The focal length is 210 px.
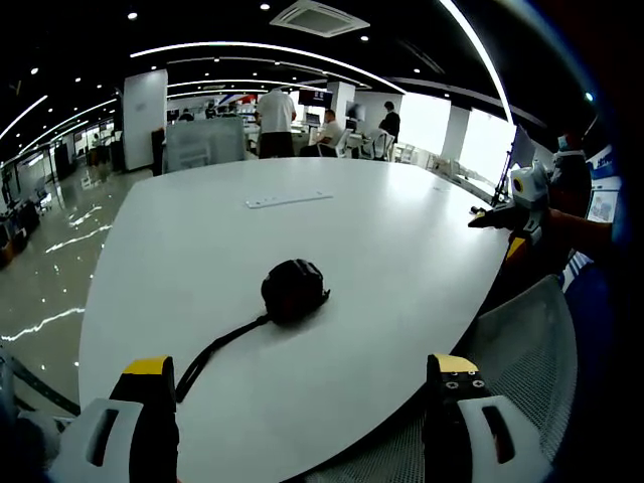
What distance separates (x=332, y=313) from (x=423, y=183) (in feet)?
4.00

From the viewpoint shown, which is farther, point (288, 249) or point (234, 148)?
point (234, 148)

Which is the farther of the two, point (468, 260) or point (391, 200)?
point (391, 200)

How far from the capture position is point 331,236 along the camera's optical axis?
511 millimetres

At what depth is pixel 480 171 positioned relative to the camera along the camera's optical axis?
3604 mm

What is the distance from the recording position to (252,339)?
0.28 meters

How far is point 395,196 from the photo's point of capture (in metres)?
0.84

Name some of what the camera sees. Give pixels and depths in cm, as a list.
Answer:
- tape measure (293, 289): 27.3 cm

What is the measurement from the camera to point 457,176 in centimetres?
270.1

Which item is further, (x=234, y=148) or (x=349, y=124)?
(x=349, y=124)

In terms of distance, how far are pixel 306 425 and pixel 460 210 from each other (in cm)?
113.8

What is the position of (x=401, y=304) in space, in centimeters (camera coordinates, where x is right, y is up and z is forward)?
(16.5, -9.0, 35.7)

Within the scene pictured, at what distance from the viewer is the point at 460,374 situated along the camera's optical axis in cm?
7.1

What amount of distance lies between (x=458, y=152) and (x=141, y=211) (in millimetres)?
5918

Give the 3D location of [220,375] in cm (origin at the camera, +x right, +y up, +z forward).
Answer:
(-11.3, -15.3, 22.4)

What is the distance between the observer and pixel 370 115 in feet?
17.80

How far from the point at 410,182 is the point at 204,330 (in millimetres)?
1239

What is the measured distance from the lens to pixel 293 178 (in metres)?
0.84
